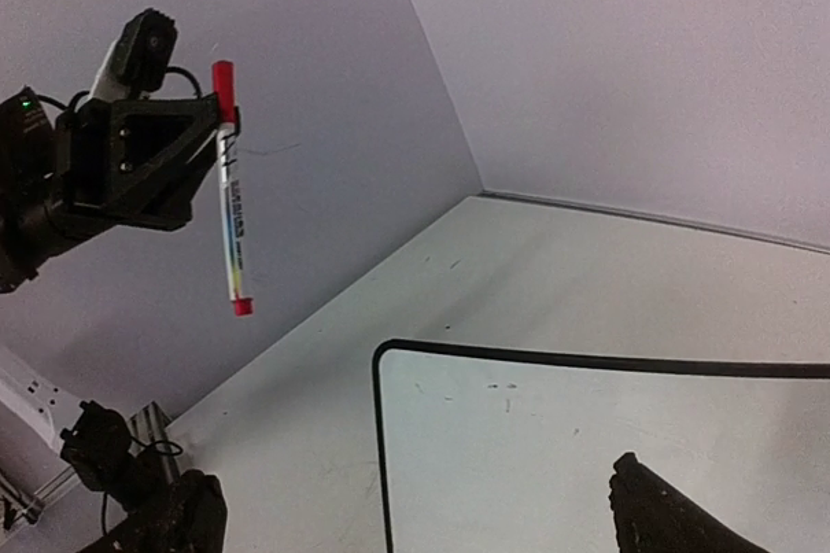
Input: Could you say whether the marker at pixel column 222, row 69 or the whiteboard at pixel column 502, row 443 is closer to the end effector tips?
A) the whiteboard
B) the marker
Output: A
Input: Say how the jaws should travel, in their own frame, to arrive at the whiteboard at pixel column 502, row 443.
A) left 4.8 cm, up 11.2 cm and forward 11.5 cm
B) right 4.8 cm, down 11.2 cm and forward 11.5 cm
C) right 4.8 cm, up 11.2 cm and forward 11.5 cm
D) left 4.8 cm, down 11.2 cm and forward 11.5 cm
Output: B
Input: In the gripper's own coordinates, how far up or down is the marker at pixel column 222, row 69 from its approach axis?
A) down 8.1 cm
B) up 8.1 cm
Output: B
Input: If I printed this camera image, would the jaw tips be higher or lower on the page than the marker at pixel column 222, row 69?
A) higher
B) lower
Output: B
